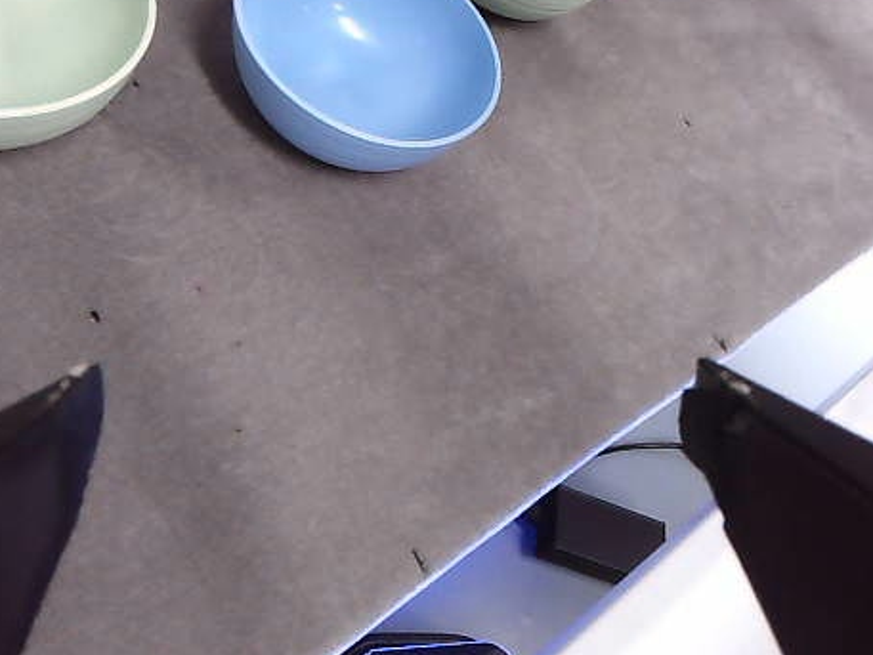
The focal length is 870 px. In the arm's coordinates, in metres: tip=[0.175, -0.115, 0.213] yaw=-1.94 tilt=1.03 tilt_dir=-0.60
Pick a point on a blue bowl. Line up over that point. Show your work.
Blue bowl: pixel (365, 54)
Where the gripper would land: (174, 648)
Error right in the picture ≈ 0.058 m
Error up in the picture ≈ 0.295 m
Picture right, in the arm's axes = (cos(yaw), sin(yaw)) = (cos(-1.94), sin(-1.94)) = (-0.361, -0.933)
Picture up, in the arm's axes = (-sin(yaw), cos(yaw)) = (0.933, -0.361)
Move = error right × picture right + error up × picture up = 0.058 × (-0.361, -0.933) + 0.295 × (0.933, -0.361) = (0.254, -0.161) m
Goal = tip + move = (0.175, -0.115) + (0.254, -0.161) = (0.429, -0.276) m
Distance to move = √(0.254² + (-0.161)²) = 0.301 m
Lined up before the move (within 0.02 m)? 0.301 ≥ 0.02, so no
